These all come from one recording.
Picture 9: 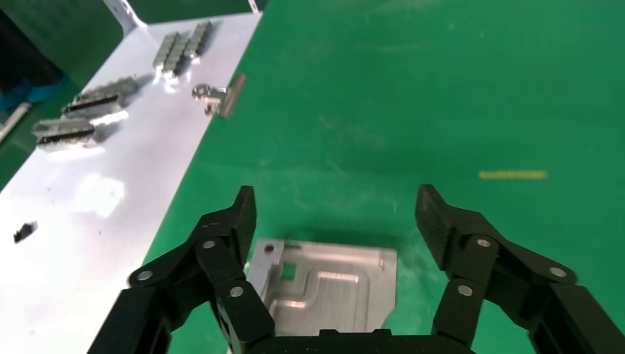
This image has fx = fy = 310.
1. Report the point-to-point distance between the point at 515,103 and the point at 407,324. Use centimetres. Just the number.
22.4
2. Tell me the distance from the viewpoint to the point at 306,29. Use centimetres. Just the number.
43.5
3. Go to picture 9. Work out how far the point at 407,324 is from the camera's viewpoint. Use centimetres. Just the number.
22.1
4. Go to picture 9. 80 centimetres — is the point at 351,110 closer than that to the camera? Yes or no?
yes
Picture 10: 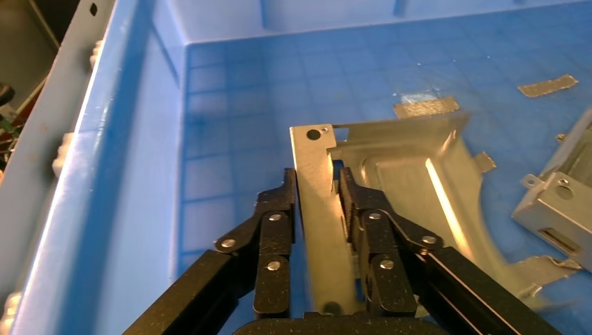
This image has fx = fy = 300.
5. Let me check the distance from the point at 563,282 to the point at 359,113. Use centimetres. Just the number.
15.5
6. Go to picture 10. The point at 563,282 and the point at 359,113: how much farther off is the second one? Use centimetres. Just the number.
7.0
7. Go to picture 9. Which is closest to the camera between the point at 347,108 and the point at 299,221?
point at 299,221
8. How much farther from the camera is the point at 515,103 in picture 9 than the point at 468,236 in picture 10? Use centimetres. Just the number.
12.1
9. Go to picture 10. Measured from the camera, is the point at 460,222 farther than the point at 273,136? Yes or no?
no
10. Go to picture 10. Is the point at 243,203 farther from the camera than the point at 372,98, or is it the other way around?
point at 372,98
